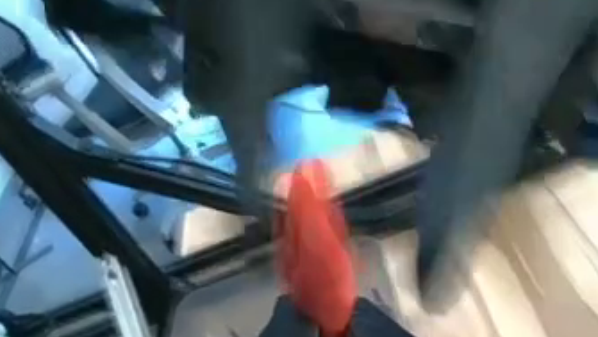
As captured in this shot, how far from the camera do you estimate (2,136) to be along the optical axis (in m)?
0.485

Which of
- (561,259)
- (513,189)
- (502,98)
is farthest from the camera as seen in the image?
(513,189)

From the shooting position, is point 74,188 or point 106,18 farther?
point 74,188

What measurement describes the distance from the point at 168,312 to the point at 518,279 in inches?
13.91

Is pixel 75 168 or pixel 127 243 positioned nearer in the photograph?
pixel 75 168

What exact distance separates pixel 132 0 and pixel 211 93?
0.157 feet

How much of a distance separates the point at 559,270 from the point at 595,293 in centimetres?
3.6

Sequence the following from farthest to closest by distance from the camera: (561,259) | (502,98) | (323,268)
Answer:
1. (561,259)
2. (502,98)
3. (323,268)

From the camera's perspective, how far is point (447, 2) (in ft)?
0.465

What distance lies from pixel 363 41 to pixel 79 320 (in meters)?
0.620

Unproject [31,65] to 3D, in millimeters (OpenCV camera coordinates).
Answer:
(-1354, -518, 2941)

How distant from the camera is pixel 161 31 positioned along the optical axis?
0.164m

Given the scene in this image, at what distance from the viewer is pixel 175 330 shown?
58.9cm

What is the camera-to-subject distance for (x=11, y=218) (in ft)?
9.591

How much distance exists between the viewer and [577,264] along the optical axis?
47.3 centimetres

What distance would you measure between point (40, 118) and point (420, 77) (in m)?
0.417

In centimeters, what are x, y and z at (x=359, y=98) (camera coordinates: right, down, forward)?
(1.8, -2.1, 18.2)

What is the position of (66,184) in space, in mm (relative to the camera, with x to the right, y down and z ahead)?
(-210, 15, 519)

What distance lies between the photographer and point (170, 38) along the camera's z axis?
160 millimetres

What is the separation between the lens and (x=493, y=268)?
1.654 ft

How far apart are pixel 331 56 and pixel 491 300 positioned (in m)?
0.372

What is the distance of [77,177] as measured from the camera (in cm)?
52.0

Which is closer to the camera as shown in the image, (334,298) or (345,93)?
(334,298)
